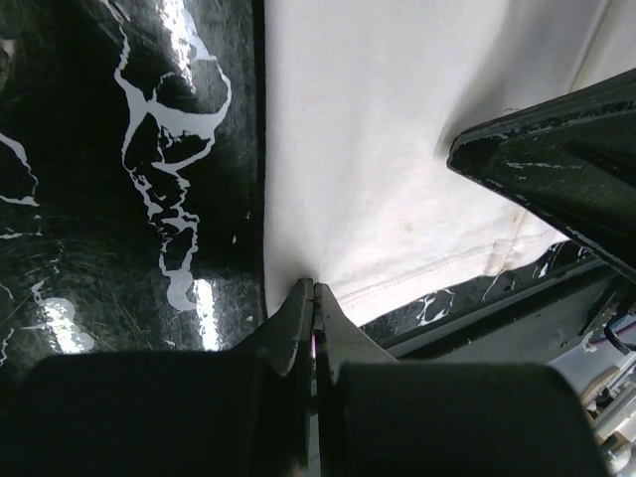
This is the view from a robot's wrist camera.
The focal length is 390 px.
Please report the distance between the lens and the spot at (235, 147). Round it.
approx. 4 inches
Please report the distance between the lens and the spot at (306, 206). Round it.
approx. 5 inches
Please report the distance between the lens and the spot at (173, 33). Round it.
approx. 3 inches
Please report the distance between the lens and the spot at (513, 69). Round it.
approx. 5 inches
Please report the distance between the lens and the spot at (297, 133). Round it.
approx. 4 inches
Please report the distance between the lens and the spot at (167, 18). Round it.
approx. 3 inches
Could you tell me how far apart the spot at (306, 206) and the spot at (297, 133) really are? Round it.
approx. 1 inch
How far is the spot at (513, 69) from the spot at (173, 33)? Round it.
approx. 5 inches
